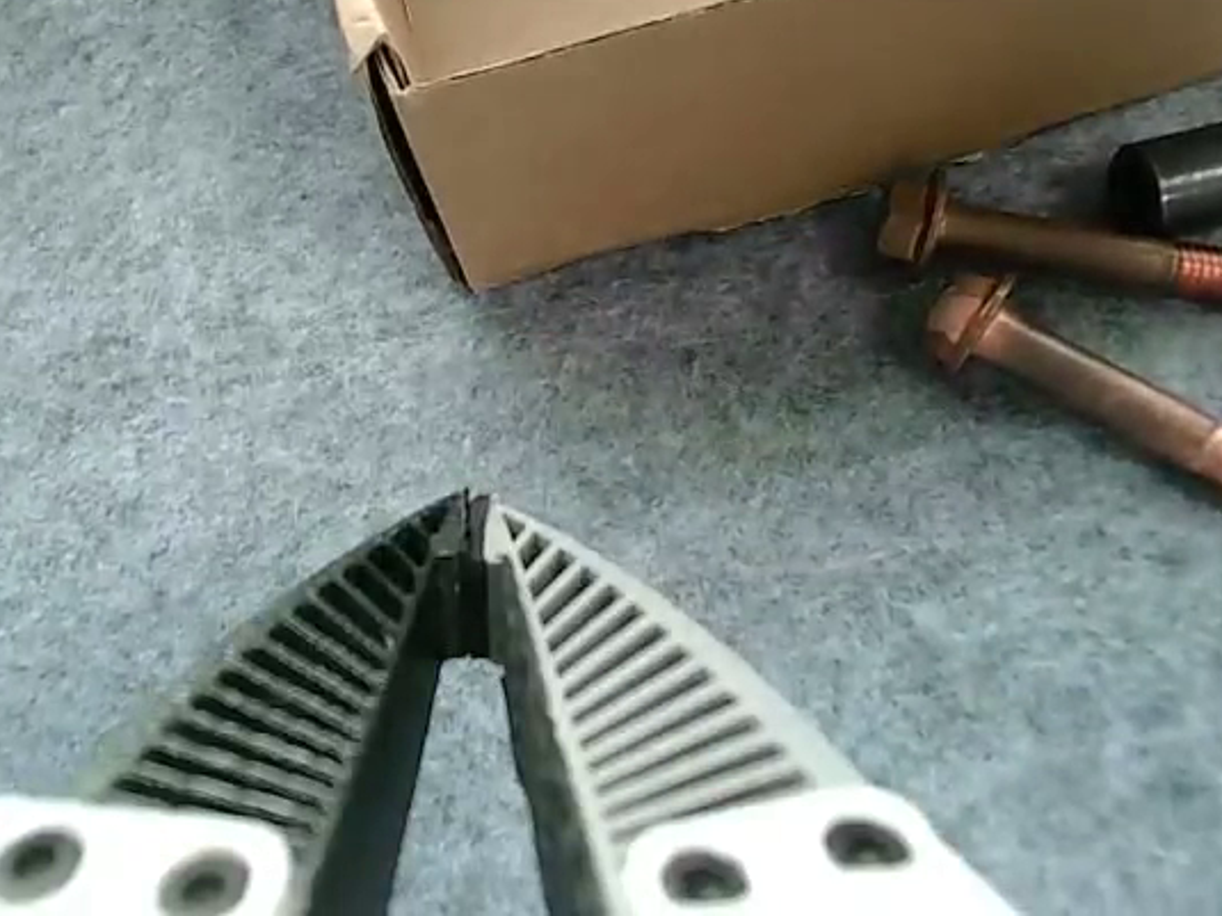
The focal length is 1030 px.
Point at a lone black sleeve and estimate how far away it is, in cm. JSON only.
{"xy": [1186, 172], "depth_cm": 17.0}
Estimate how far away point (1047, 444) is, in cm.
16.9
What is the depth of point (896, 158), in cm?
18.8
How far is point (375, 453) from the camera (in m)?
0.189
